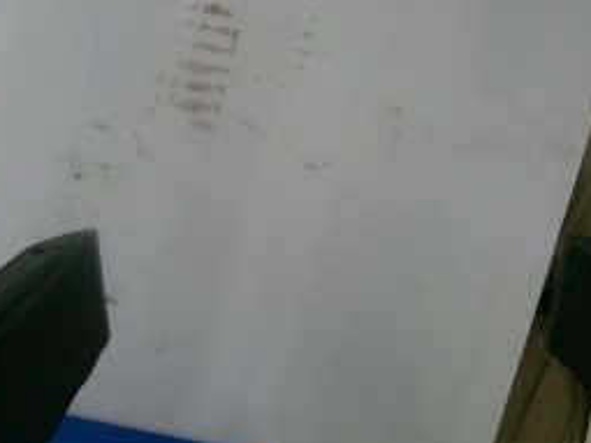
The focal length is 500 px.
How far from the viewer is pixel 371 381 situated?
320 millimetres

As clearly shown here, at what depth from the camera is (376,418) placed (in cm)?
32.2

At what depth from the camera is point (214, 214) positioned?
0.986 feet

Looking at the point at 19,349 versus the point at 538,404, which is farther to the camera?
the point at 538,404

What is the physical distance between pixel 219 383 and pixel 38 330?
25.2 centimetres

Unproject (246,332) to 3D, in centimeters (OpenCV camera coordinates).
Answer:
(-3.0, 6.8, 30.9)

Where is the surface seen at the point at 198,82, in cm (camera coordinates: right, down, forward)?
(-5.7, -8.1, 29.2)

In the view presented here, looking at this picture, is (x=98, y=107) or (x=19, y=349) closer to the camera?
(x=19, y=349)

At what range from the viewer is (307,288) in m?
0.310

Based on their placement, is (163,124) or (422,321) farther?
(422,321)

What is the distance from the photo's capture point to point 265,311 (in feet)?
1.012

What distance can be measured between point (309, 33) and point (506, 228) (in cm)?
17.1

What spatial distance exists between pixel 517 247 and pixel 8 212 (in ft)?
1.021

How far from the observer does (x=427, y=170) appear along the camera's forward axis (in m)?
0.311

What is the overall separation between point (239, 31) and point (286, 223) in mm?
116

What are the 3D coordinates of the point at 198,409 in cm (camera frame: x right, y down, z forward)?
(-6.0, 11.6, 30.9)

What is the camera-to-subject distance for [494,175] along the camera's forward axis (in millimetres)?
316

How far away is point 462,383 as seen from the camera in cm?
32.7

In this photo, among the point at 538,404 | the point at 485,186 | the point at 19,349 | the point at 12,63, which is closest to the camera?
the point at 19,349

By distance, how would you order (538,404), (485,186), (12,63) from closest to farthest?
(12,63), (485,186), (538,404)

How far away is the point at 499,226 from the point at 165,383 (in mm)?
229

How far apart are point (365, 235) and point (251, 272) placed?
2.88 inches

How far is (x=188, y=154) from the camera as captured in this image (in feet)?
0.970
